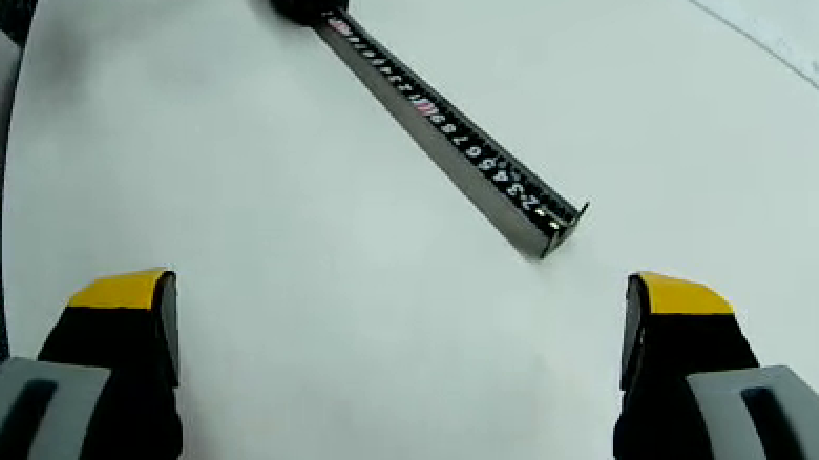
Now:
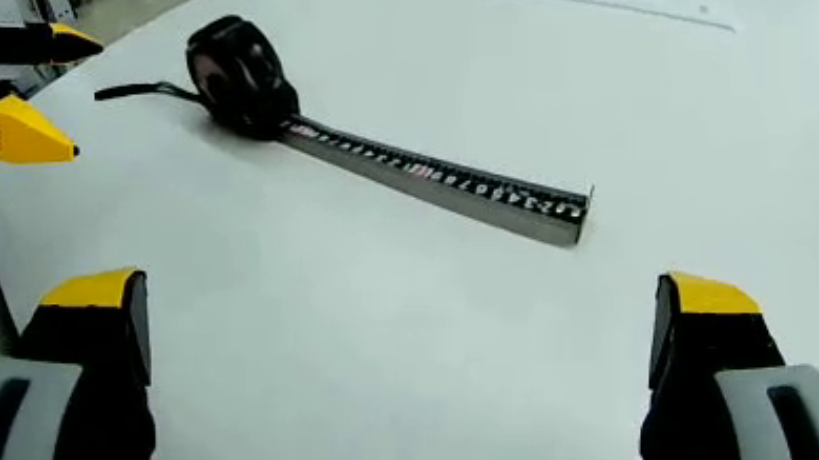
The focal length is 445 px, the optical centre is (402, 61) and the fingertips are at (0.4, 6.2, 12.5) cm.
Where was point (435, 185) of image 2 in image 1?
[431, 129]
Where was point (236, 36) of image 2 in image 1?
out of view
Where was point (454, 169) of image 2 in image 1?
[459, 118]
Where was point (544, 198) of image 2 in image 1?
[533, 192]
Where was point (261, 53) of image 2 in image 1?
out of view
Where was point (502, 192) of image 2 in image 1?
[493, 164]
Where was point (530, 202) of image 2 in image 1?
[515, 189]
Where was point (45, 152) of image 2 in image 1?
out of view
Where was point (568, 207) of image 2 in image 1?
[551, 214]
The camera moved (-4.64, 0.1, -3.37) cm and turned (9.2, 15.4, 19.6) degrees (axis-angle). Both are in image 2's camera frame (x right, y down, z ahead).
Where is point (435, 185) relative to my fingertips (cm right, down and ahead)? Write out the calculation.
Match in image 1: (431, 129)
Lens distortion: small
With the camera's turn undone = (431, 129) rotated by (-9.2, -15.4, -19.6) degrees = (346, 211)
Parallax in x = 346 − 435 = -89 px
Pixels from centre = 346 − 402 = -56 px
Depth = (focal length × move right − pixels from centre × move ahead) ÷ parallax = (445 × (-4.64) − (-56) × (-3.37)) ÷ (-89) = (-2064.8 − 188.72) ÷ (-89) = -2253.52 ÷ (-89) = 25.3 cm
Right of the camera ≈ 1.9 cm
Down from the camera ≈ 7.3 cm
From the fingertips = (right, down, depth) − fingertips = (1.9, 7.3, 25.3) − (0.4, 6.2, 12.5) = (1.5, 1.1, 12.8) cm
Is that point where the fingertips would close? no
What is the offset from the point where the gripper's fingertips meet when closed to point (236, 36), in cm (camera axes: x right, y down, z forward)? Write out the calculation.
Match in image 1: out of view, so can't triangulate
Depth by eye ≈ 30.3 cm
Right of the camera ≈ -11.9 cm
Down from the camera ≈ -1.8 cm
From the fingertips = (right, down, depth) − fingertips = (-11.9, -1.8, 30.3) − (0.4, 6.2, 12.5) = (-12.3, -8.0, 17.8) cm
Is that point where the fingertips would close? no
